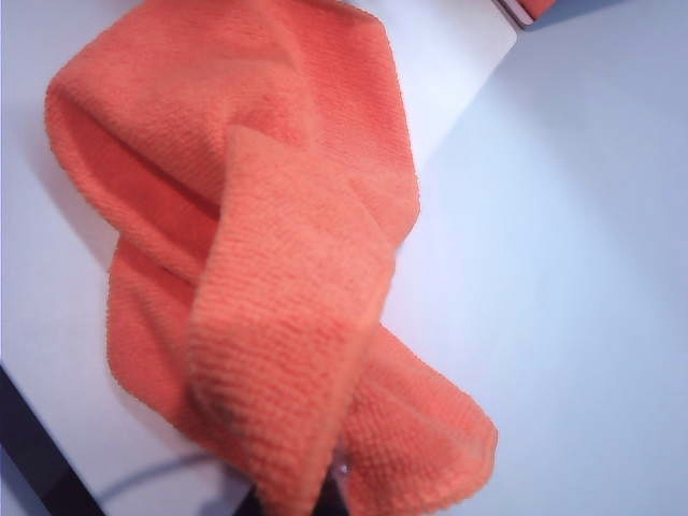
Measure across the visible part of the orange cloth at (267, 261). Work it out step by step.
Physical size ≈ 13.0 cm
Edges: (109, 305), (413, 221)
Size in pixels = √((413 − 109)² + (305 − 221)²) = 315 px
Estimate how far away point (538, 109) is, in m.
0.279
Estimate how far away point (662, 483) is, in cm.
25.3
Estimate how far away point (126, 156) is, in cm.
17.8
